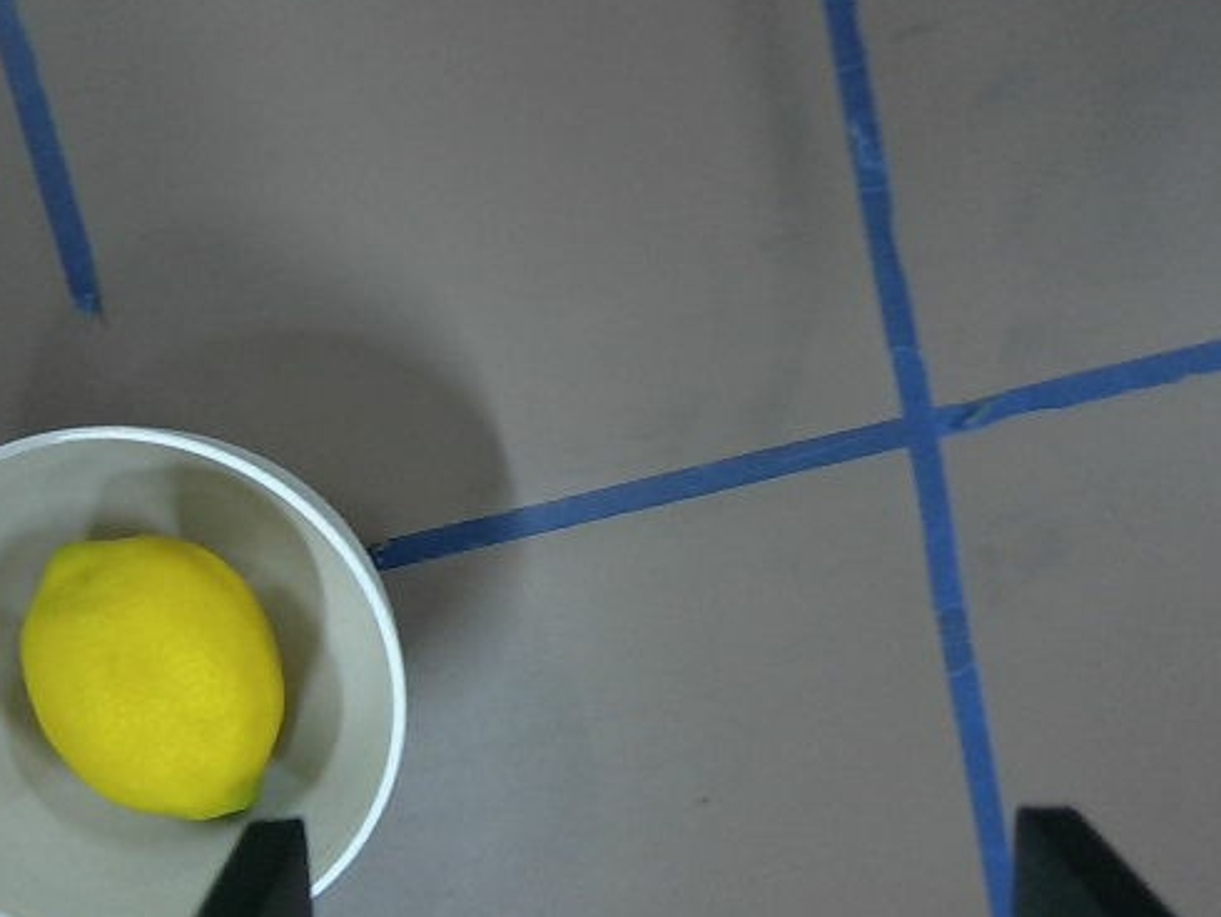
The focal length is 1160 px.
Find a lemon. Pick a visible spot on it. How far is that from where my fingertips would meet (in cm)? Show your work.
Where the fingertips would meet: pixel (653, 840), depth ≈ 16.0 cm
Lemon: pixel (150, 661), depth ≈ 32.3 cm
Forward = object depth − fingertip depth = 32.3 − 16.0 = 16.3 cm
Right of the fingertips ≈ -12.8 cm
Down from the fingertips ≈ 0.9 cm
Total distance = √(forward² + right² + down²) = √(16.3² + (-12.8)² + 0.9²) = 20.7 cm
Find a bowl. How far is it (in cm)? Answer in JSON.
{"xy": [83, 873], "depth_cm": 34.2}
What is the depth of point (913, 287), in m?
0.361
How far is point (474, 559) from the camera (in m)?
0.377
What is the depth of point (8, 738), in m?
0.357
